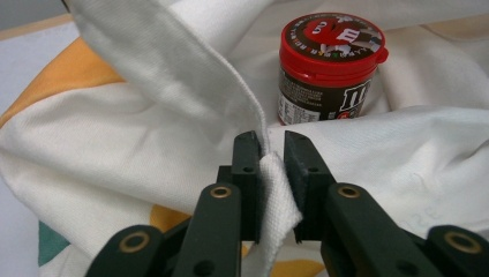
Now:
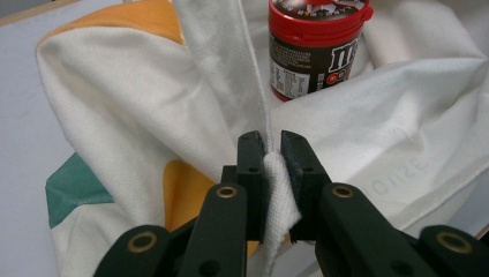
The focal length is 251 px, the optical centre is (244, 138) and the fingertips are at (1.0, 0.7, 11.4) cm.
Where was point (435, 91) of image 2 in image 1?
[454, 140]
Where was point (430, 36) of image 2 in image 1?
[454, 83]
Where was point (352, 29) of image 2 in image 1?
[366, 71]
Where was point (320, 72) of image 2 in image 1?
[330, 110]
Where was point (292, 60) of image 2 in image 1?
[302, 97]
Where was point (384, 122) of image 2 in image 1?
[401, 166]
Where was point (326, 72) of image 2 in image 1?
[337, 110]
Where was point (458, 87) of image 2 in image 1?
[481, 138]
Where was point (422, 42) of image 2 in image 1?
[445, 88]
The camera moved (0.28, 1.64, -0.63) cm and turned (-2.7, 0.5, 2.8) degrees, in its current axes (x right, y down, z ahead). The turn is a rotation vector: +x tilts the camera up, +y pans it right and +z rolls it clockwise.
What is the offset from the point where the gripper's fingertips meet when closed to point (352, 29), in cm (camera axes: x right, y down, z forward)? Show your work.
Same point in image 1: (366, 71)
Lens distortion: small
With the camera's turn undone = (366, 71) rotated by (2.7, -0.5, -2.8) degrees = (361, 53)
Shift in y = 53 - 29 = 24 px
Pixels from centre = 53 - 138 = -85 px
Depth = (focal length · move down - pixels from centre · move ahead) / shift = (251 · 1.64 - (-85) · (-0.63)) / 24 = (411.64 - 53.55) / 24 = 358.09 / 24 = 14.9 cm
Right of the camera = (x - centre x) · depth / focal length = (352 - 244) · 14.9 / 251 = 6.4 cm
Down from the camera = (y - centre y) · depth / focal length = (29 - 138) · 14.9 / 251 = -6.5 cm
From the fingertips = (right, down, depth) - fingertips = (6.4, -6.5, 14.9) - (1.0, 0.7, 11.4) = (5.4, -7.2, 3.5) cm
Between the fingers? no
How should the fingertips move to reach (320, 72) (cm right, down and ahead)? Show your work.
Same point in image 1: (330, 110)
Lens distortion: small
With the camera's turn undone = (330, 110) rotated by (2.7, -0.5, -2.8) degrees = (326, 94)
Shift in y = 94 - 72 = 22 px
Pixels from centre = 94 - 138 = -44 px
Depth = (focal length · move down - pixels from centre · move ahead) / shift = (251 · 1.64 - (-44) · (-0.63)) / 22 = (411.64 - 27.72) / 22 = 383.92 / 22 = 17.5 cm
Right of the camera = (x - centre x) · depth / focal length = (320 - 244) · 17.5 / 251 = 5.3 cm
Down from the camera = (y - centre y) · depth / focal length = (72 - 138) · 17.5 / 251 = -4.6 cm
From the fingertips = (right, down, depth) - fingertips = (5.3, -4.6, 17.5) - (1.0, 0.7, 11.4) = (4.3, -5.3, 6.1) cm
Between the fingers? no
